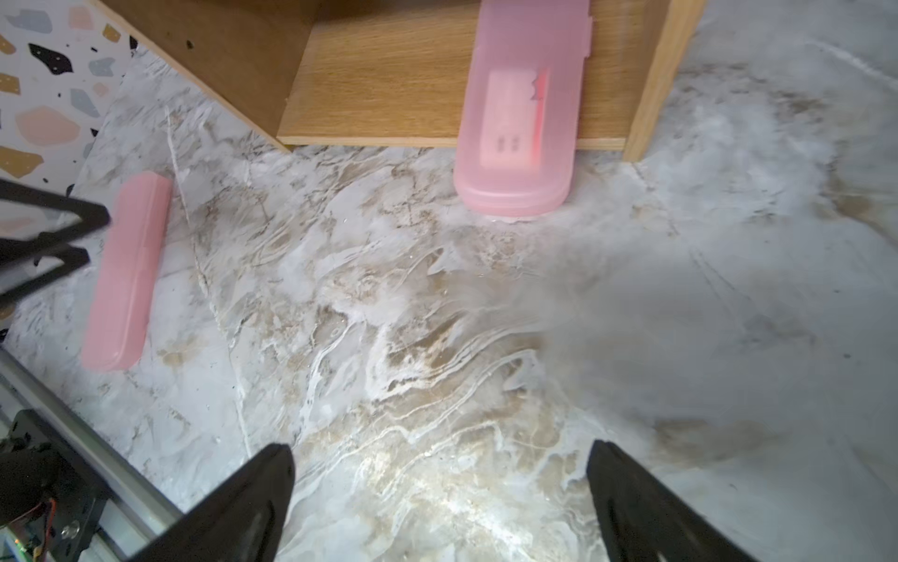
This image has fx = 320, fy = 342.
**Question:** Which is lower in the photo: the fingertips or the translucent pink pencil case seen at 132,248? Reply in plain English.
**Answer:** In the photo, the fingertips appear lower than the translucent pink pencil case seen at 132,248.

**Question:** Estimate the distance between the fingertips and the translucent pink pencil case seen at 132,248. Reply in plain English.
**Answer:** approx 0.442 meters

